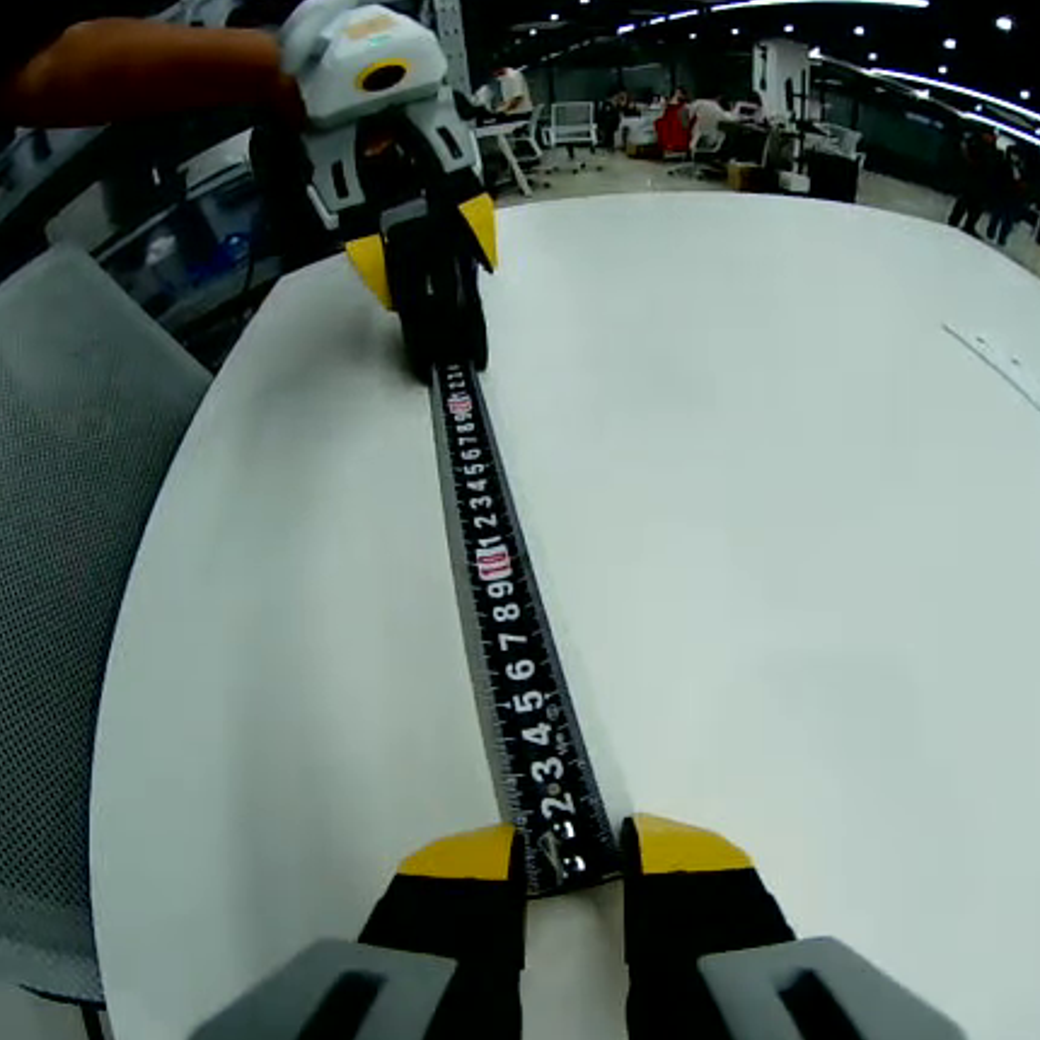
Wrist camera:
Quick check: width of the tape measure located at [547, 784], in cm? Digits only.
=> 2.6
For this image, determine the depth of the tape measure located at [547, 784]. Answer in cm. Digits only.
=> 12.0
